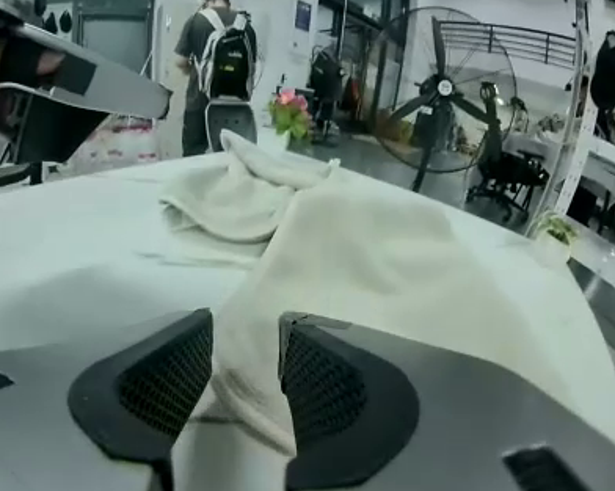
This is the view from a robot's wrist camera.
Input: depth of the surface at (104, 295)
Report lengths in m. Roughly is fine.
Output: Looks like 0.13 meters.
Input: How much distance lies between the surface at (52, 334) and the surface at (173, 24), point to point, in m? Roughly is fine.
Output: Around 2.80 meters.
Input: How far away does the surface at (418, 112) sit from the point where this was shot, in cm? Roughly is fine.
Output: The depth is 103 centimeters.
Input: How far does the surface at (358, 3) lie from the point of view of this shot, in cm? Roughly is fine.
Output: I'd estimate 331 centimeters.
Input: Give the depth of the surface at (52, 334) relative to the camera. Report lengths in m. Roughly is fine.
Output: About 0.09 meters.
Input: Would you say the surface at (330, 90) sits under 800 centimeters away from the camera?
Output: yes
